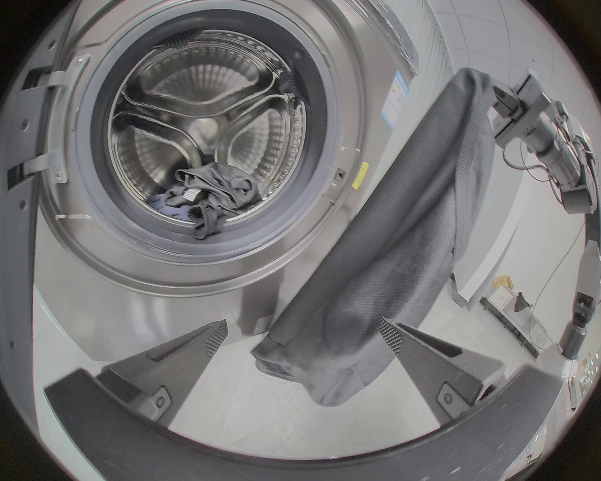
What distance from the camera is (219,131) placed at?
33.9cm

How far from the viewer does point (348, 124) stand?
22.3 cm

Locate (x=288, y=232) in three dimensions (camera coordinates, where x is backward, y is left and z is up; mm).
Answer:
(-277, 21, 12)

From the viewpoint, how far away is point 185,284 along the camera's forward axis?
0.21 metres

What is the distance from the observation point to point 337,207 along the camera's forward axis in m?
0.31

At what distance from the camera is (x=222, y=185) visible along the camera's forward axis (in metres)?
0.29

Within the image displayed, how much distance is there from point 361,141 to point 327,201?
12.7 centimetres

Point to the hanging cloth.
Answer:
(401, 237)

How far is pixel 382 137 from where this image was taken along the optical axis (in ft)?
0.89

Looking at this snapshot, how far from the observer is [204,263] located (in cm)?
21.2

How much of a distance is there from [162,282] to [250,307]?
0.19 meters

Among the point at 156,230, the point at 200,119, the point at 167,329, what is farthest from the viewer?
the point at 200,119

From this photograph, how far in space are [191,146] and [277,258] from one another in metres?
0.35

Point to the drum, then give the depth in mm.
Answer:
[201,125], 309 mm

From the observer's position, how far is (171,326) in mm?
223

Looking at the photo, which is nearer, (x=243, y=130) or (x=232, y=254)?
(x=232, y=254)

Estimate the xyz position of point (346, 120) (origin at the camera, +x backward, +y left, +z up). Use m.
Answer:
(-0.217, -0.073, 0.189)

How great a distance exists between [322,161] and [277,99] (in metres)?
0.32

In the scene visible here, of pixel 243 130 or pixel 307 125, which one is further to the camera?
pixel 243 130
